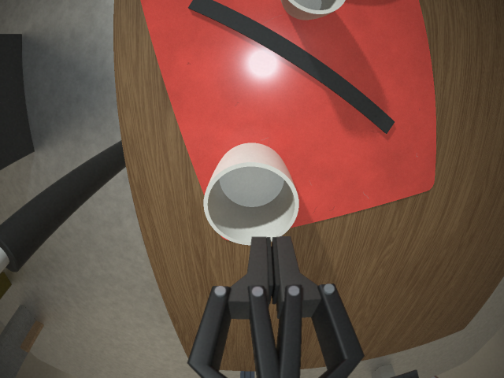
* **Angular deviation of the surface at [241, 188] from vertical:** 90 degrees
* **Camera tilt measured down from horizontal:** 64 degrees
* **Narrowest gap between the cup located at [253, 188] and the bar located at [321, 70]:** 72 millimeters
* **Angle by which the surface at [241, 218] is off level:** 88 degrees
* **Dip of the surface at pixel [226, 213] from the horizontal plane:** 88 degrees
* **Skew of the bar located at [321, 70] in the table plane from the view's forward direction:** 60 degrees
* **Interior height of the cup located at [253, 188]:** 52 millimeters
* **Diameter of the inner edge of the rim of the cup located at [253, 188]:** 63 millimeters
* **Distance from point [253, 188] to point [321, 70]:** 121 millimeters
